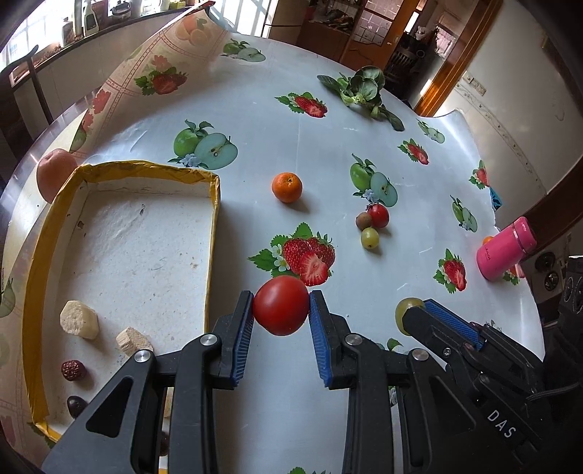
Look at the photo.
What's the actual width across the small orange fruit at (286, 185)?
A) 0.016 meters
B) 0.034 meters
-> B
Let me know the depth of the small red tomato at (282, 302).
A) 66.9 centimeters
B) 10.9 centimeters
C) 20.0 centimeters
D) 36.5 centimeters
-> B
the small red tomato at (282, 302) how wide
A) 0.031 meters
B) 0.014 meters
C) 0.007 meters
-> A
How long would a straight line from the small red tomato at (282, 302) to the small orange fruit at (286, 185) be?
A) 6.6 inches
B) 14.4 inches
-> A
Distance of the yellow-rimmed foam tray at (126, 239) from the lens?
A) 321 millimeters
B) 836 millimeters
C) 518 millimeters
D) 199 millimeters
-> D
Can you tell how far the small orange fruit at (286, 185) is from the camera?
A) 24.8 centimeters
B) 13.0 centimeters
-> A
